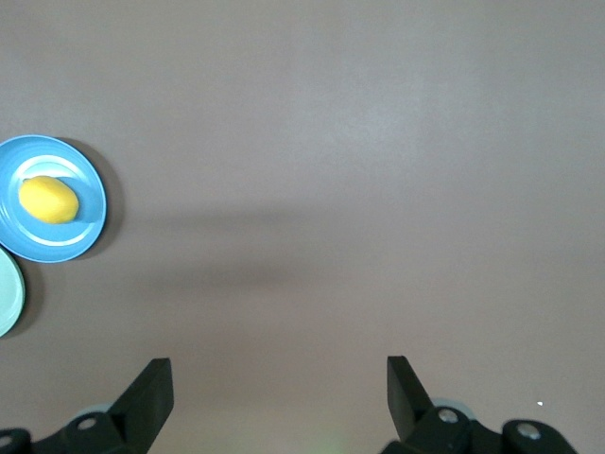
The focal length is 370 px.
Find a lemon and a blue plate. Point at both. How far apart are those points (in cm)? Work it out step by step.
Lemon: at (48, 200), depth: about 52.8 cm
Blue plate: at (87, 233), depth: about 58.6 cm
Difference in the image plane: about 5.4 cm
Depth difference = 58.6 - 52.8 = 5.8 cm
Total distance = sqrt(difference in the image plane^2 + depth difference^2) = sqrt(5.4^2 + 5.8^2) = 7.9 cm
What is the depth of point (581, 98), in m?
0.55
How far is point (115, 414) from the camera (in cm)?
11.2
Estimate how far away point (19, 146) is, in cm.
55.9
